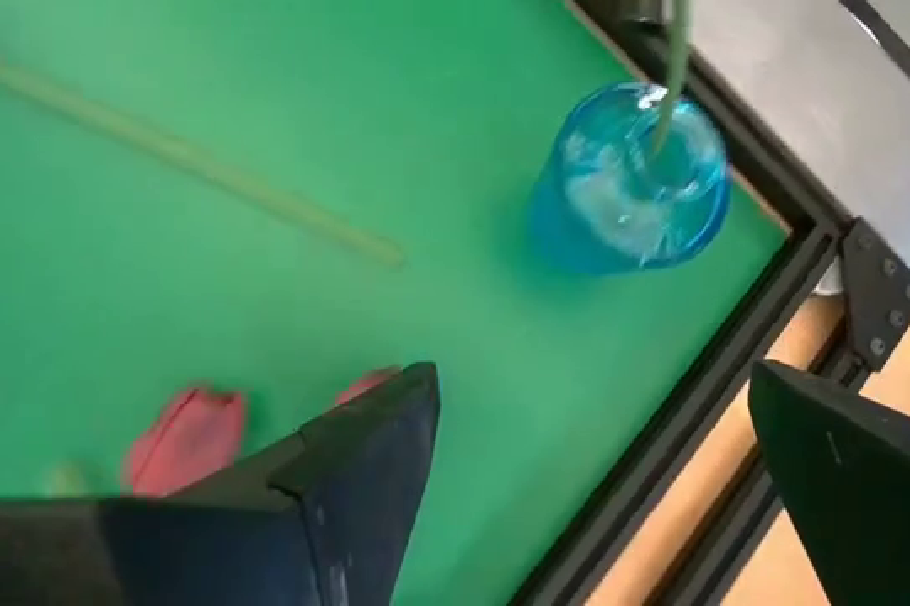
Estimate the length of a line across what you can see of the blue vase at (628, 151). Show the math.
Actual size ≈ 7.2 cm
Edges: (628, 83), (628, 271)
Size in pixels = 271 − 83 = 188 px
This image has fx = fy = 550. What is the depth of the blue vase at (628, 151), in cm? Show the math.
Distance = focal length × actual size / size in pixels = 550 × 7.2 / 188 = 21.1 cm
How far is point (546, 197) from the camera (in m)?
0.229
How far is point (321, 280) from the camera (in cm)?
24.1
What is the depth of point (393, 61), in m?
0.260
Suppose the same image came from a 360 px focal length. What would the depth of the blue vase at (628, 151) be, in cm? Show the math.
Distance = focal length × actual size / size in pixels = 360 × 7.2 / 188 = 13.8 cm
